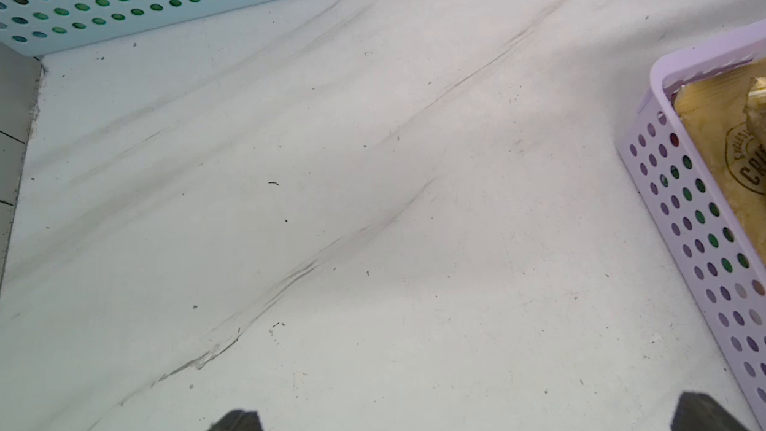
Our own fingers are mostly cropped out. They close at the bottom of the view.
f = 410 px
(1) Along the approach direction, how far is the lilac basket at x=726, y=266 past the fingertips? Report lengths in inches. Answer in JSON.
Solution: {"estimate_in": 5.2}
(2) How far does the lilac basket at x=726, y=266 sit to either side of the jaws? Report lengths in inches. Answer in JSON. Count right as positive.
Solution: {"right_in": 6.6}
